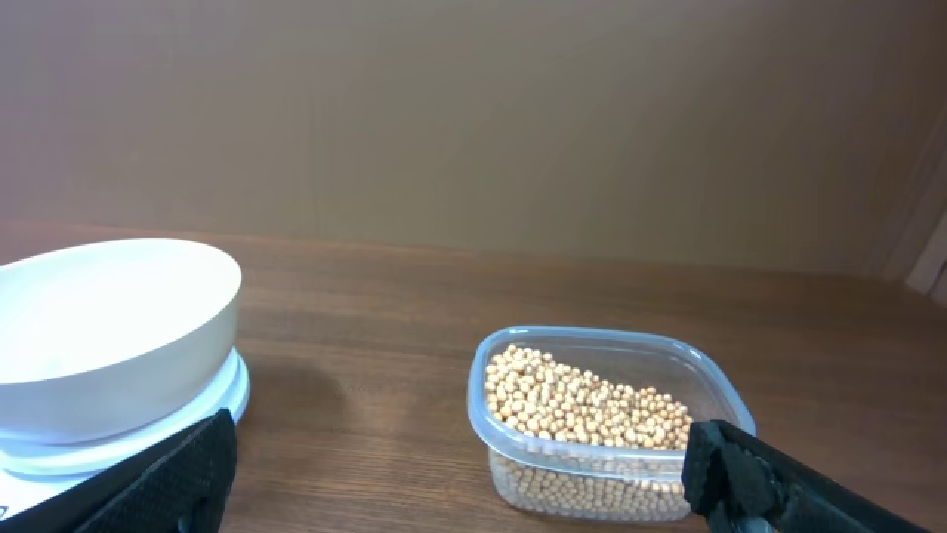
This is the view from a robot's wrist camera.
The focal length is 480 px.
- Is the white scale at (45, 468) right of the gripper or left of it?
= left
- Tell me the sideways offset of the white bowl at (120, 305) relative to the end effector. Report lengths in inches. A rough figure will do. Digits only. Positive means right.
= -10
- With 10 in more along my pointing direction, would I still be short of the white scale? Answer yes or no.
= no
